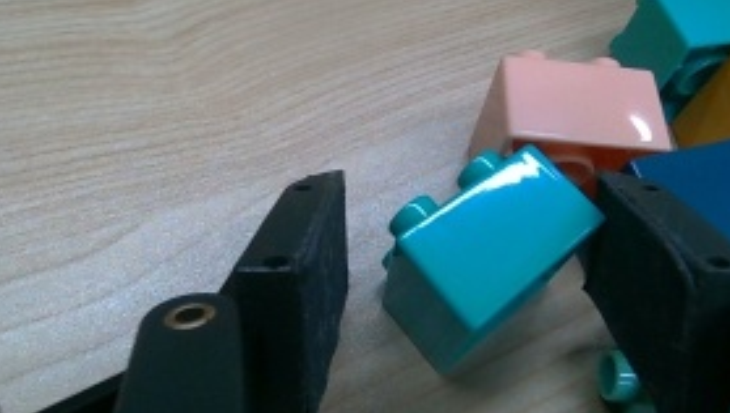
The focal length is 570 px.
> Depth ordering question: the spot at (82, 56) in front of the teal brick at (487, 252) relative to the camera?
No.
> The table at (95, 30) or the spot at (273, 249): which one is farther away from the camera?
The table at (95, 30).
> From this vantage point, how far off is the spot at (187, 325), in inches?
2.6 inches.
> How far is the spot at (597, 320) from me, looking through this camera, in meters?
0.118 meters.
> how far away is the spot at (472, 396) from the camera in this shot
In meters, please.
0.110 meters.
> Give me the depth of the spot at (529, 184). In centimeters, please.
8.3 centimeters.
